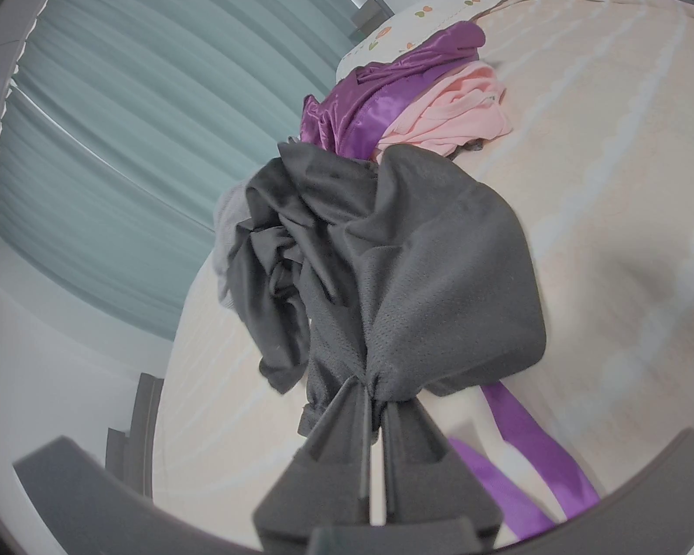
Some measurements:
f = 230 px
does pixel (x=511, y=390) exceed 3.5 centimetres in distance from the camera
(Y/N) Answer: Y
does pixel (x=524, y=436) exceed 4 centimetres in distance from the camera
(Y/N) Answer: Y
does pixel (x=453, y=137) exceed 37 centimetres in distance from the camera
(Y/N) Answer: N
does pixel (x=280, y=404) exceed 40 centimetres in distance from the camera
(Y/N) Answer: N
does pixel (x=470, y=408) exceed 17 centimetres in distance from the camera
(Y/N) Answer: N
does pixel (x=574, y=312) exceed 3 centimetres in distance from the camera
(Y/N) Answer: Y
